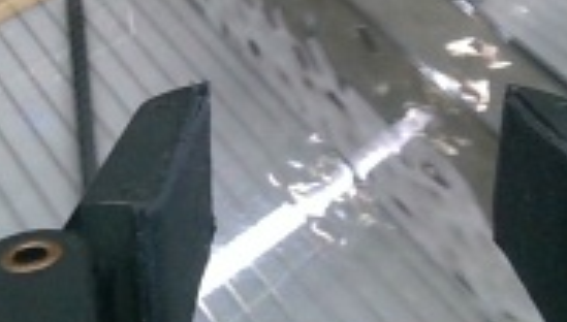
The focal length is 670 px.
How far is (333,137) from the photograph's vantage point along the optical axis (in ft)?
0.790

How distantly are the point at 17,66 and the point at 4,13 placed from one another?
0.028 m

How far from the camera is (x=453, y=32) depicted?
0.635 ft

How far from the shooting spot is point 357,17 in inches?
7.28

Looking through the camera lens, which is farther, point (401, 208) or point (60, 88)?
point (60, 88)

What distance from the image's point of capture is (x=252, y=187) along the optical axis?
0.238 m

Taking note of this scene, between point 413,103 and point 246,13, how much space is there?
3.23 inches

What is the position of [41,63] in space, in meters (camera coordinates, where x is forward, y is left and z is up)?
(0.257, 0.093, 0.038)

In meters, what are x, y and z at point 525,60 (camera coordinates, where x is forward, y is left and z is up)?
(0.179, -0.065, 0.027)

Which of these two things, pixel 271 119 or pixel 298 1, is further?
pixel 271 119

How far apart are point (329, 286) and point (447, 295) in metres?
0.039

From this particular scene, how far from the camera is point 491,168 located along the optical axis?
17.6cm

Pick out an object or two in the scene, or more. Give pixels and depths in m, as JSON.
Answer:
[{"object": "black chopstick", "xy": [82, 88], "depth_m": 0.251}]

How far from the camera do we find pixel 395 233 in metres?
0.232

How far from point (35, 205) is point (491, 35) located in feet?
0.513

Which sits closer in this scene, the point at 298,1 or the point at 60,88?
the point at 298,1

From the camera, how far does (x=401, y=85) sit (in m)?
0.187

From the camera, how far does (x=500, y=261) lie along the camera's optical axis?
20.0 cm
